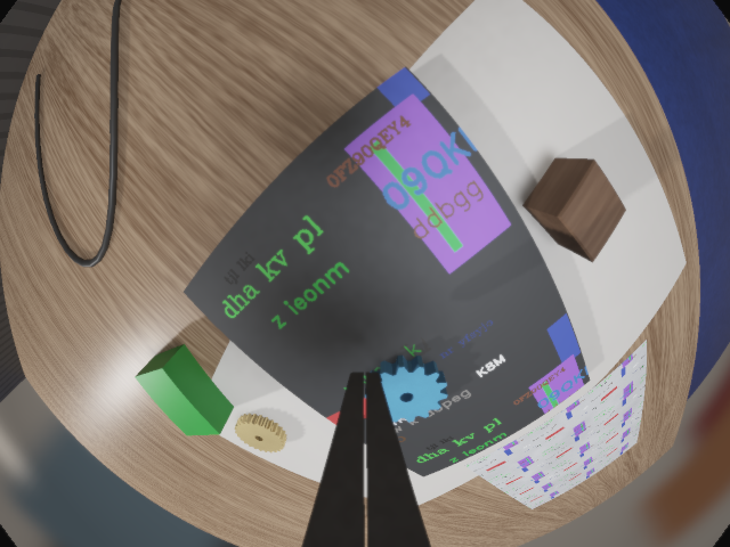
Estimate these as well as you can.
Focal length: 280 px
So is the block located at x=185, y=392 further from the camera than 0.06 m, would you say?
Yes.

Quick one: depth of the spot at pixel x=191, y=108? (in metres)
Around 0.108 m.

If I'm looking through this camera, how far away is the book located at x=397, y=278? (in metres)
Around 0.129 m.

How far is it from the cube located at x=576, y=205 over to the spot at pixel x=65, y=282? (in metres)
Around 0.388 m.

